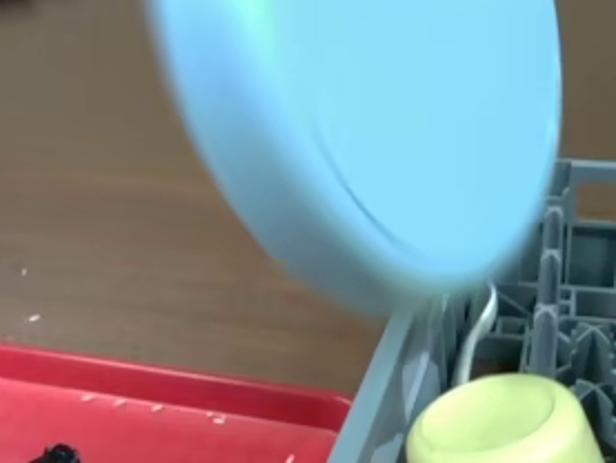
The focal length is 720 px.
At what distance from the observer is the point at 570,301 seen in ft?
1.429

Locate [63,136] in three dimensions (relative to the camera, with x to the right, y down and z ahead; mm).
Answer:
(-248, -98, 792)

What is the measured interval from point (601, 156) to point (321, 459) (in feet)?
1.215

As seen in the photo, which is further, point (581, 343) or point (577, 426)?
point (581, 343)

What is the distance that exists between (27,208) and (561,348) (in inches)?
20.60

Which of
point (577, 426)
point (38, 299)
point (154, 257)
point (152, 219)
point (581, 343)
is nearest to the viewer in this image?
point (577, 426)

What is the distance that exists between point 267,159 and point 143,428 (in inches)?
10.89

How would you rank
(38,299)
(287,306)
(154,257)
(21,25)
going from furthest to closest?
(21,25) → (154,257) → (38,299) → (287,306)

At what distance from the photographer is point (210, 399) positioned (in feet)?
1.342

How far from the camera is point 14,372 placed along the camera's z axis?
0.455 m

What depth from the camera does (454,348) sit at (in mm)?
388

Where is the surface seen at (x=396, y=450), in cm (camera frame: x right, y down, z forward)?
(3.4, 8.2, 26.9)

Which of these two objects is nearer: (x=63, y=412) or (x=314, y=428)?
(x=314, y=428)

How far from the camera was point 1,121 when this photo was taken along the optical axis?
81.6 centimetres

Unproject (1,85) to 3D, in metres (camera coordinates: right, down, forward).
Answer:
(-0.309, -0.150, 0.795)

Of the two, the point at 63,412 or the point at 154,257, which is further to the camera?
the point at 154,257

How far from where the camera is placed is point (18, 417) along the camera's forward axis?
422 mm

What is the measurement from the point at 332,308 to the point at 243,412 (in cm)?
11.9

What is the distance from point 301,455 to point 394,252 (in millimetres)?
214

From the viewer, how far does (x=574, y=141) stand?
585 millimetres

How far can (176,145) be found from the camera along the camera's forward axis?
742mm

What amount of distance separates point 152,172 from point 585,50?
0.443 m

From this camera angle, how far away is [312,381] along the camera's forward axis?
1.398 ft
